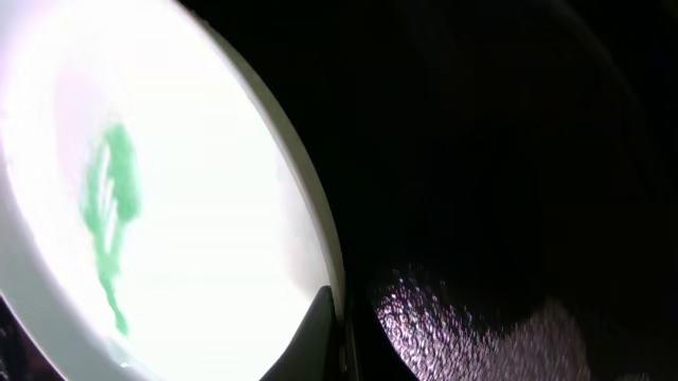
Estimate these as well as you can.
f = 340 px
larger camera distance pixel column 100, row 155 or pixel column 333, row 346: pixel column 100, row 155
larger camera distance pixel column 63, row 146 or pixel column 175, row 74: pixel column 63, row 146
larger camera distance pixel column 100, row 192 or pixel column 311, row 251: pixel column 100, row 192
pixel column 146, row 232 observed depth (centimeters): 15.1
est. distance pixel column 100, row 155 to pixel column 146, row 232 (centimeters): 4.0
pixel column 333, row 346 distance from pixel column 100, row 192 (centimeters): 14.6
